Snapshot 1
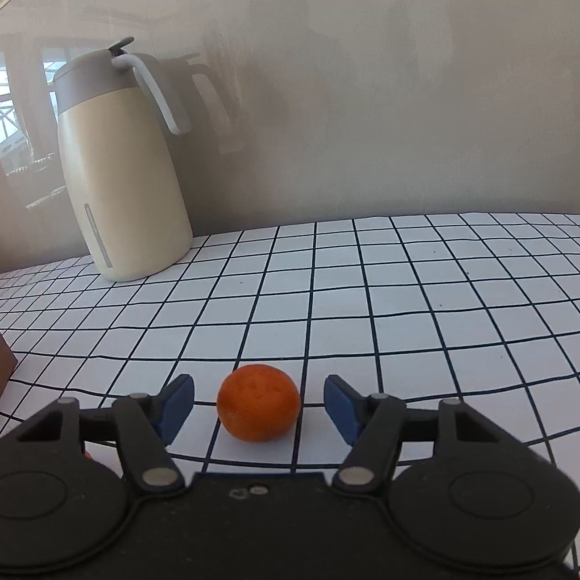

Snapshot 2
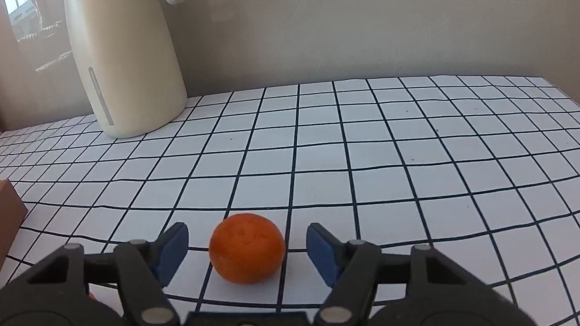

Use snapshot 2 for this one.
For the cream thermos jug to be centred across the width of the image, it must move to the right.
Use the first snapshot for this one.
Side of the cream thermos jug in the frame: left.
